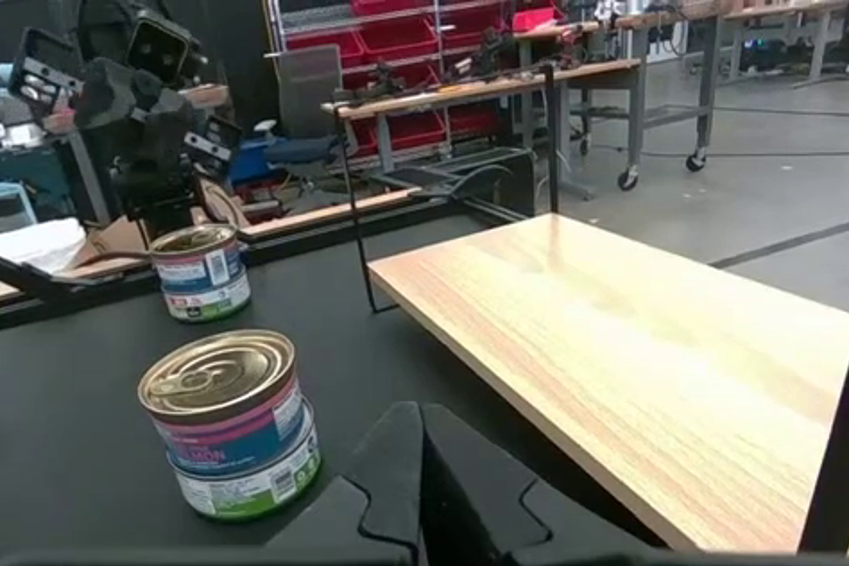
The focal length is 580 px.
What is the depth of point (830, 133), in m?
3.949
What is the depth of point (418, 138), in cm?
448.8
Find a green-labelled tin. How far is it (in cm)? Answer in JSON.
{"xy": [242, 498], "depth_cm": 30.7}
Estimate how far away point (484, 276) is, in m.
0.455
